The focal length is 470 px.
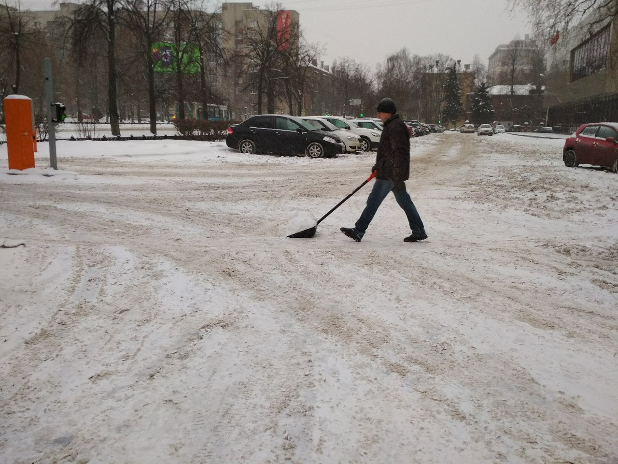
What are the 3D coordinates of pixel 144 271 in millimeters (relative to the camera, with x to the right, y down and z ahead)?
(-1675, 406, 4836)

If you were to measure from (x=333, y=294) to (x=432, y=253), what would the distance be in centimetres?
190

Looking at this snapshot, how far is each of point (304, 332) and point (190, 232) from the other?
3.48 metres

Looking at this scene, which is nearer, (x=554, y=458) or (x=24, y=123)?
(x=554, y=458)

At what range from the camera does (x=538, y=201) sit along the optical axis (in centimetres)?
944

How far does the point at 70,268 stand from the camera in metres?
4.90

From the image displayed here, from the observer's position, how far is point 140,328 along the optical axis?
3553mm

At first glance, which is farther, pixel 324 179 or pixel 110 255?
pixel 324 179

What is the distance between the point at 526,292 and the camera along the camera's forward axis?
4.47 metres

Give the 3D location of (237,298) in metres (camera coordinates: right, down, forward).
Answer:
(-0.62, 0.58, 4.16)

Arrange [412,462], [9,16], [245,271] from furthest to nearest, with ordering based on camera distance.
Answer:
[9,16] > [245,271] > [412,462]

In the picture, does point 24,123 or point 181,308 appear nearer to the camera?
point 181,308

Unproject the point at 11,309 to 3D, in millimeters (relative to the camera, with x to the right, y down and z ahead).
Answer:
(-2429, 632, 3873)

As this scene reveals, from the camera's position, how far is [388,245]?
608 centimetres

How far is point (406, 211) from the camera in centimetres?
609

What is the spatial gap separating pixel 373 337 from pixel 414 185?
340 inches

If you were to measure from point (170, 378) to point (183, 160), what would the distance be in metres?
14.7

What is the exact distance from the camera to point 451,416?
258 cm

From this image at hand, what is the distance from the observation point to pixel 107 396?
2719mm

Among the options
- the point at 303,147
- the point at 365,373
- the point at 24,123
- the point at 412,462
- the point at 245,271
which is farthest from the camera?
the point at 303,147

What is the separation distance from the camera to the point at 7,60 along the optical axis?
4038cm

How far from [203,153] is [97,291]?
15.1 meters

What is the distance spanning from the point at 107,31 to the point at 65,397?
1173 inches
